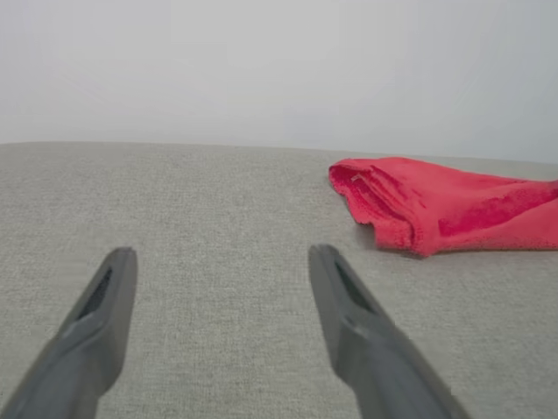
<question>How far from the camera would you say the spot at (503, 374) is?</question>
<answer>roughly 10 inches</answer>
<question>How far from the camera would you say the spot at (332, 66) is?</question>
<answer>roughly 22 inches</answer>
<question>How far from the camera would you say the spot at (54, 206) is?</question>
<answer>roughly 13 inches</answer>
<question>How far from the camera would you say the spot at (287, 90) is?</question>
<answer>roughly 22 inches</answer>
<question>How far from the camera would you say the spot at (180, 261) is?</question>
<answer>roughly 11 inches</answer>
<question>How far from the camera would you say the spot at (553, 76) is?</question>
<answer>roughly 24 inches</answer>
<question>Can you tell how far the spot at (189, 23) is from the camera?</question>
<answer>roughly 20 inches</answer>
